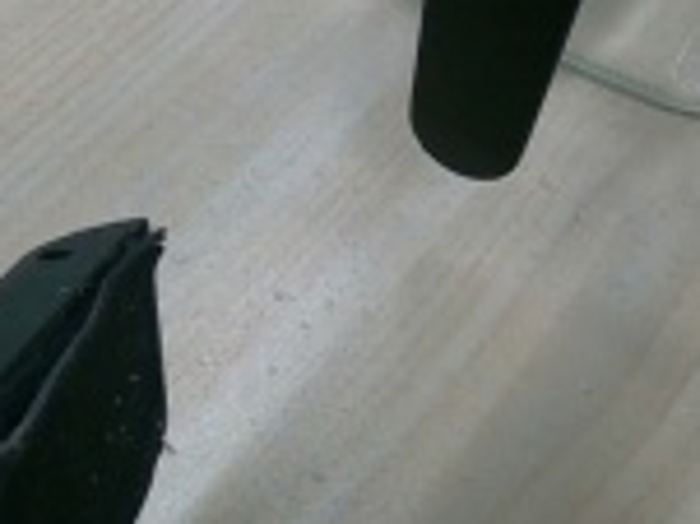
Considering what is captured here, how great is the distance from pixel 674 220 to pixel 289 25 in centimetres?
6.8

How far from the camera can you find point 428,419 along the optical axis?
0.131m

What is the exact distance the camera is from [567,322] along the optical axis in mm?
138

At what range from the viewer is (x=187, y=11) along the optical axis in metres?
0.163

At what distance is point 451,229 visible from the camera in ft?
0.476

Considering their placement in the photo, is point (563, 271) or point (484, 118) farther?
point (563, 271)

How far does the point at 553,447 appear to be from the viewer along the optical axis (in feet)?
0.426

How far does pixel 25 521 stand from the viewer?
0.070m

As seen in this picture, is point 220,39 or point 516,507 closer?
point 516,507

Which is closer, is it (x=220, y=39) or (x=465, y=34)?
(x=465, y=34)

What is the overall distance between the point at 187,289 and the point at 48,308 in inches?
2.41

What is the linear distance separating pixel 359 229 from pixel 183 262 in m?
0.025

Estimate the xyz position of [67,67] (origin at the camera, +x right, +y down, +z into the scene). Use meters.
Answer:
(-0.043, -0.030, 0.157)

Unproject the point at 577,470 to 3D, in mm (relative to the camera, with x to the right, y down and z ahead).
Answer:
(29, 27, 128)

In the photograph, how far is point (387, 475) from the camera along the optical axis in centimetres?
12.8

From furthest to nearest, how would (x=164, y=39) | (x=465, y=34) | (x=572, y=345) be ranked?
1. (x=164, y=39)
2. (x=572, y=345)
3. (x=465, y=34)

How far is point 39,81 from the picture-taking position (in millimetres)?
156

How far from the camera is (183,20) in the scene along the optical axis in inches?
6.39

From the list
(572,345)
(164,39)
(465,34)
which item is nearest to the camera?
(465,34)

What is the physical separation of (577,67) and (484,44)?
0.160ft

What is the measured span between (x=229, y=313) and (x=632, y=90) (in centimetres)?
7.1

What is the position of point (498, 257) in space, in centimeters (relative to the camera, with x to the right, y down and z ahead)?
(2.1, -0.1, 14.3)

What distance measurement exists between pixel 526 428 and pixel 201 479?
0.136ft
